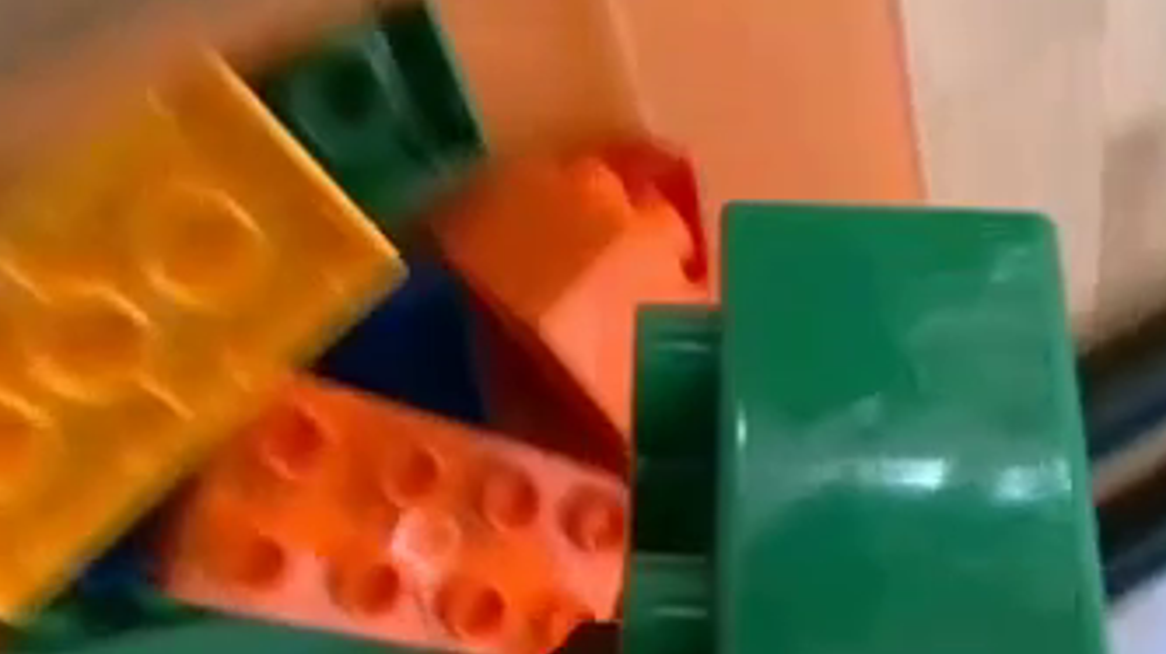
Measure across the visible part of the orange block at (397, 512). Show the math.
Real span ≈ 3.0 cm
Edges: (374, 635), (416, 415)
Apparent span = √((416 − 374)² + (635 − 415)²) = 224 px
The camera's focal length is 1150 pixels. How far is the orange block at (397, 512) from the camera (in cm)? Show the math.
Depth = focal length × real span / apparent span = 1150 × 3.0 / 224 = 15.4 cm
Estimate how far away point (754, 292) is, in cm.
7.9
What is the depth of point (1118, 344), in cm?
28.1
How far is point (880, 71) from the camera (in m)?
0.21
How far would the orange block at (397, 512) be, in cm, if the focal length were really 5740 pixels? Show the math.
Depth = focal length × real span / apparent span = 5740 × 3.0 / 224 = 76.9 cm
